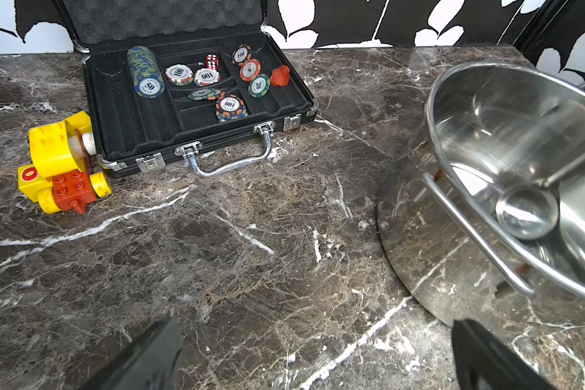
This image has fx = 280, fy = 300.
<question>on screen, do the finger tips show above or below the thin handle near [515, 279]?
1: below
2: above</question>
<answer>1</answer>
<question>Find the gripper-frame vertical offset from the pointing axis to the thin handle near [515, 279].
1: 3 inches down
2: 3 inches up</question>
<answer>1</answer>
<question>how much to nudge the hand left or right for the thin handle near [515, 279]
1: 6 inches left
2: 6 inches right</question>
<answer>2</answer>
